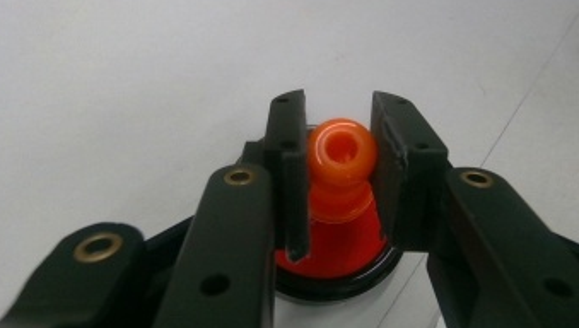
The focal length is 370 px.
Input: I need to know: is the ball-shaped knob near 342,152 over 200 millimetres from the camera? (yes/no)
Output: No
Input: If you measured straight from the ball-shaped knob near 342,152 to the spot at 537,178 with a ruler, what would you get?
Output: ~116 millimetres
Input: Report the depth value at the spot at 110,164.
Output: Approximately 148 millimetres.
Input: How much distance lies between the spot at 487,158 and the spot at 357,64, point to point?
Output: Roughly 78 millimetres in a straight line.
